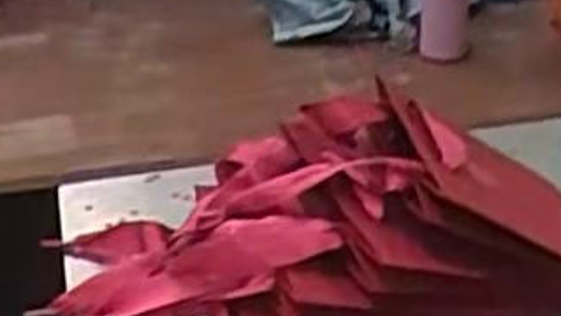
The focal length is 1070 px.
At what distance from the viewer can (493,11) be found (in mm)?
1607

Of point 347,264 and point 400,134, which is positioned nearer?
point 347,264

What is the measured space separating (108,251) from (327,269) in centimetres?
15.7

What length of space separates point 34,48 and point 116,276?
3.836 feet

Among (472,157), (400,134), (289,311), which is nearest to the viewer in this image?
(289,311)

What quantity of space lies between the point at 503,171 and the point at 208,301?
0.165 metres

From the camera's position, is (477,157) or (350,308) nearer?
(350,308)

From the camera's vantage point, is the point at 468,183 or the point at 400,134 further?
the point at 400,134

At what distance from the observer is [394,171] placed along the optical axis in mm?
508

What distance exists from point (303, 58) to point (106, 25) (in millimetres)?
321

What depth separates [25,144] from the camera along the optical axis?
49.75 inches

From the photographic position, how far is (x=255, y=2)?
2.002 m

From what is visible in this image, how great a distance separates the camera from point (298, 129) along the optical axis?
0.588 m

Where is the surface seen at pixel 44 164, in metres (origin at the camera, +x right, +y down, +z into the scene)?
(-0.269, 0.007, 1.227)

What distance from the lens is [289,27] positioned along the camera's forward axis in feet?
5.478

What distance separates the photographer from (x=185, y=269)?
1.643 ft

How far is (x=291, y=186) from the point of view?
521 millimetres

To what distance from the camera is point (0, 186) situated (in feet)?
4.102

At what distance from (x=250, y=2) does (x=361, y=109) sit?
1474 millimetres

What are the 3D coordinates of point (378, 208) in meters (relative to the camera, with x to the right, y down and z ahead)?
(0.047, 0.024, 0.508)

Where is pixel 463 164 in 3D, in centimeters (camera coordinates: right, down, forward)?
(8.8, 0.3, 51.3)

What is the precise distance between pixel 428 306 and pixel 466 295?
0.020 m

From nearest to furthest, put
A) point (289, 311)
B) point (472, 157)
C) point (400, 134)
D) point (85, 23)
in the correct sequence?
1. point (289, 311)
2. point (472, 157)
3. point (400, 134)
4. point (85, 23)
